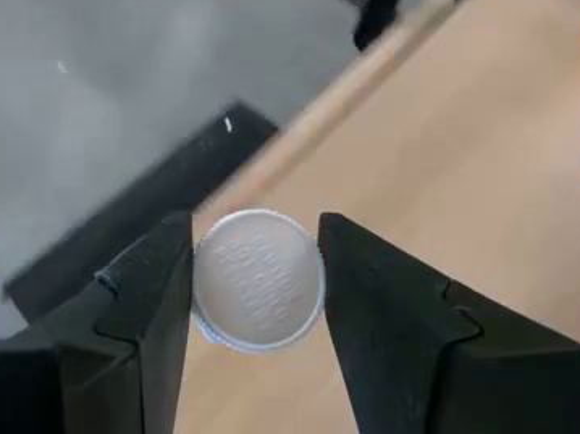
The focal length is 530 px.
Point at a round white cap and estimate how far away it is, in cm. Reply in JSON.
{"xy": [259, 276], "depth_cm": 9.5}
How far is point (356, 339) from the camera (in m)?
0.085
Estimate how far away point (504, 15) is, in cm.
29.5
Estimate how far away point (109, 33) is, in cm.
147.8
